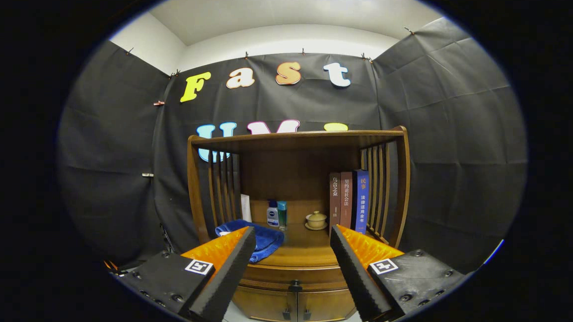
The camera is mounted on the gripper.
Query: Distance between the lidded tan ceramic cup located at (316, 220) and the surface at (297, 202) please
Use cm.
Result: About 14 cm
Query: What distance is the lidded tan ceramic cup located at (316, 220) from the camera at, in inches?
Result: About 22 in
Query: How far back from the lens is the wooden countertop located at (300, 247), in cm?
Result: About 44 cm
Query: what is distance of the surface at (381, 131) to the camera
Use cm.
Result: About 32 cm
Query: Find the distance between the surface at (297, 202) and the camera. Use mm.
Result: About 684 mm
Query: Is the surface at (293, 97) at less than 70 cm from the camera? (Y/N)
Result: N
